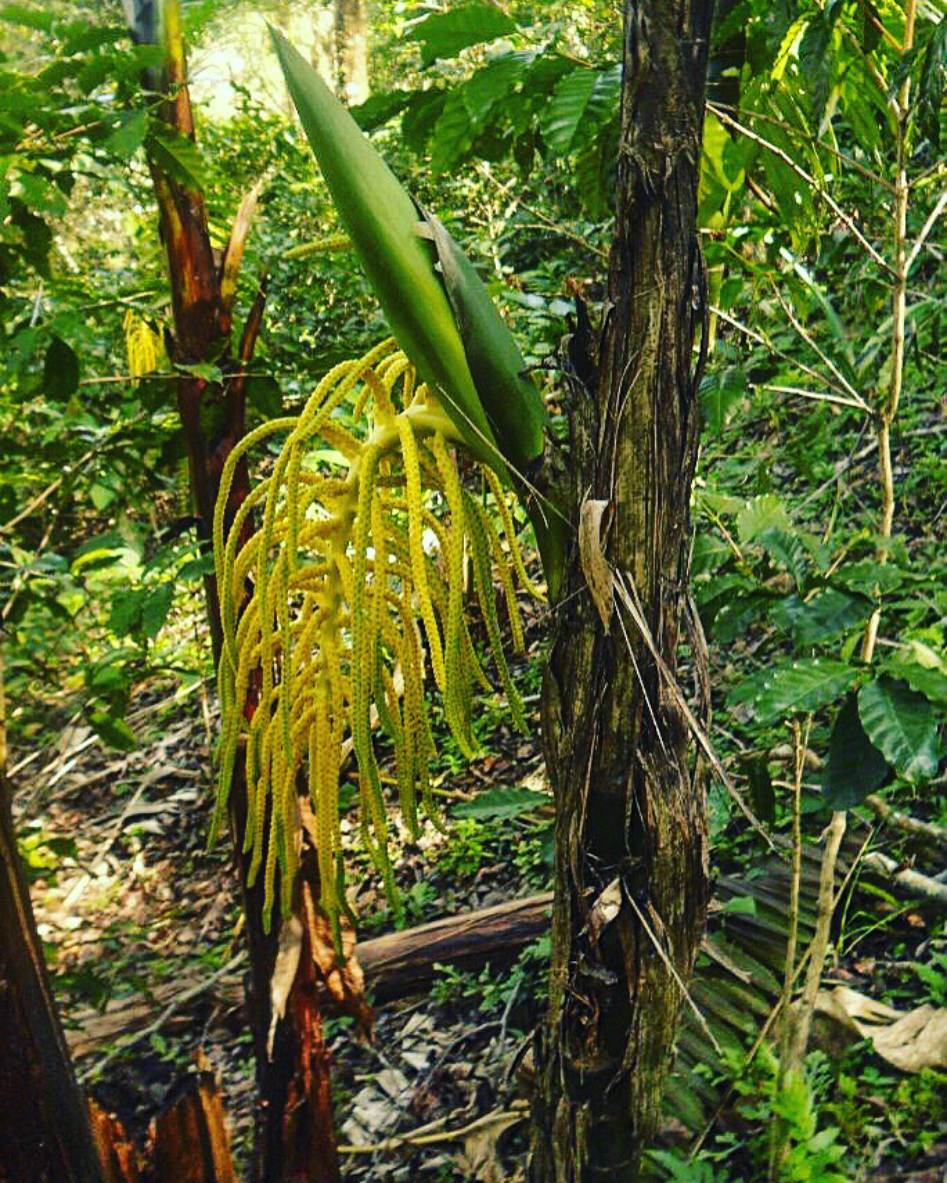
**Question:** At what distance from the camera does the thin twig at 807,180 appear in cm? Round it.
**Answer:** about 176 cm

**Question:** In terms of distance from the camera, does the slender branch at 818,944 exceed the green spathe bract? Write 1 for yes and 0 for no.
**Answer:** 1

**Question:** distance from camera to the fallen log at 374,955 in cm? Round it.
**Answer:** about 278 cm

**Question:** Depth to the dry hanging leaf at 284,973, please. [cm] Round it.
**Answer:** about 212 cm

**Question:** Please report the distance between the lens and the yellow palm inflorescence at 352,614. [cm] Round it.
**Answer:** about 132 cm

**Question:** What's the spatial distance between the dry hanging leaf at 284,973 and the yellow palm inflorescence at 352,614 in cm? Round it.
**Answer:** about 98 cm

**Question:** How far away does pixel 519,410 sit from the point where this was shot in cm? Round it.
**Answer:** about 139 cm

